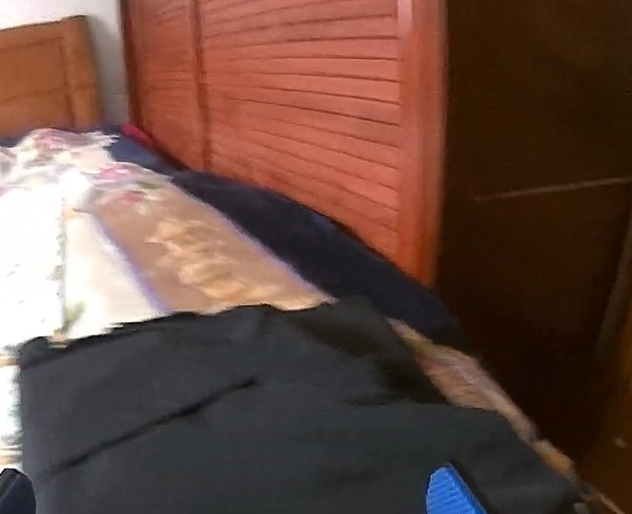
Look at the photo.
How far are the folded black garment @ (251, 496) and the point at (306, 364) from each other in inches?
3.8 inches
How far are the point at (413, 436) and the point at (22, 137) from each other in inches?
72.0 inches
How far are the point at (265, 258) and the point at (605, 461) from each other in inches?
32.4 inches
